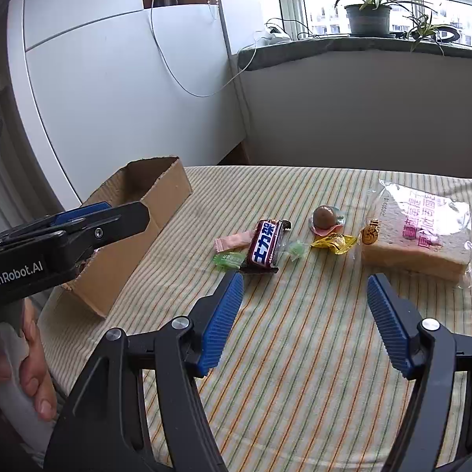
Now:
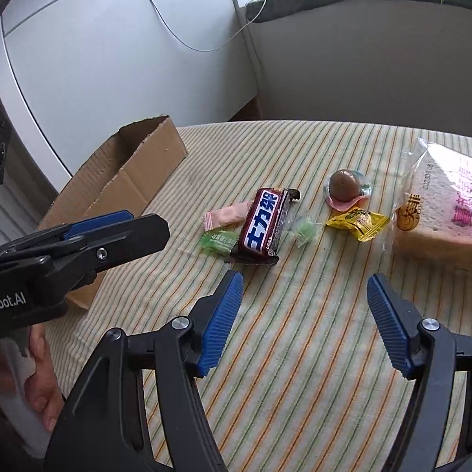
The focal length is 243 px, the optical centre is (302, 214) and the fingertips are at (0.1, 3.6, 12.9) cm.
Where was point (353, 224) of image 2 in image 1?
[331, 243]
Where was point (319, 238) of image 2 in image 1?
[306, 255]
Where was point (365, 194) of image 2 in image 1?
[340, 223]
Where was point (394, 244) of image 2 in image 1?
[362, 256]
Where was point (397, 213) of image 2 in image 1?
[362, 233]
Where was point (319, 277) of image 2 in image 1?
[308, 282]
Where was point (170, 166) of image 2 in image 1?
[179, 201]
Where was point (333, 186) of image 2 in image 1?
[316, 218]
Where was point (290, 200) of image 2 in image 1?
[283, 229]
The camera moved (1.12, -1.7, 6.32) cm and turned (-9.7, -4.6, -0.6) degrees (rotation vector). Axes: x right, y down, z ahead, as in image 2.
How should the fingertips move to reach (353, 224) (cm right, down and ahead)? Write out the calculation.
Match in image 1: (331, 243)
Lens distortion: small
Without the rotation = (331, 243) rotated by (9.7, 4.6, 0.6) degrees = (351, 202)
Shift in y = 202 − 224 = -22 px
Pixels from centre = 202 − 214 = -12 px
Depth = (focal length × move down − pixels from centre × move ahead) / shift = (243 × (-1.7) − (-12) × 6.32) / (-22) = (-413.1 − (-75.84)) / (-22) = -337.26 / (-22) = 15.3 cm
Right of the camera = (x − centre x) × depth / focal length = (353 − 302) × 15.3 / 243 = 3.2 cm
Down from the camera = (y − centre y) × depth / focal length = (224 − 214) × 15.3 / 243 = 0.6 cm
Offset = (right, down, depth) − fingertips = (3.2, 0.6, 15.3) − (0.1, 3.6, 12.9) = (3.1, -3.0, 2.4) cm
Is that point where the fingertips would close? no
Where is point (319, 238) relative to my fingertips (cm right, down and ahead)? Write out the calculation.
Match in image 1: (306, 255)
Lens distortion: small
Without the rotation = (306, 255) rotated by (9.7, 4.6, 0.6) degrees = (325, 214)
Shift in y = 214 − 238 = -24 px
Pixels from centre = 214 − 214 = 0 px
Depth = (focal length × move down − pixels from centre × move ahead) / shift = (243 × (-1.7) − 0 × 6.32) / (-24) = (-413.1 − 0) / (-24) = -413.1 / (-24) = 17.2 cm
Right of the camera = (x − centre x) × depth / focal length = (319 − 302) × 17.2 / 243 = 1.2 cm
Down from the camera = (y − centre y) × depth / focal length = (238 − 214) × 17.2 / 243 = 1.7 cm
Offset = (right, down, depth) − fingertips = (1.2, 1.7, 17.2) − (0.1, 3.6, 12.9) = (1.1, -1.9, 4.3) cm
Is that point where the fingertips would close? no
